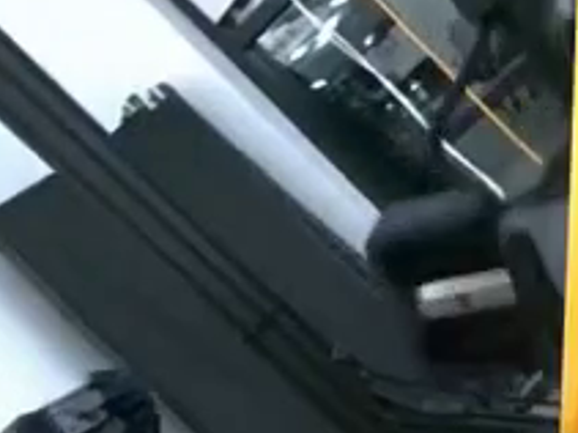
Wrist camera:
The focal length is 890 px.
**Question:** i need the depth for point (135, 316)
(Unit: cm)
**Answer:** 337 cm

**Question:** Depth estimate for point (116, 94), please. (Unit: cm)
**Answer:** 384 cm

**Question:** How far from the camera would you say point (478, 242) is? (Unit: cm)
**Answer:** 26 cm

